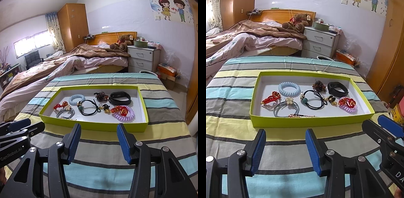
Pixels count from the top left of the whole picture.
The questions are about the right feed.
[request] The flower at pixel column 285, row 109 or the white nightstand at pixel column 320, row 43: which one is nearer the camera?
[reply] It looks like the flower is nearer.
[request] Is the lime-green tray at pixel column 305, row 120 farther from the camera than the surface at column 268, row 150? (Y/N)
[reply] Y
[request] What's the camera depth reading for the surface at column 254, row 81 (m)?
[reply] 0.283 meters, roughly.
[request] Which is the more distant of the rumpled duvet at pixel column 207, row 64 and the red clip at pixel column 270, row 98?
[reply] That would be the rumpled duvet.
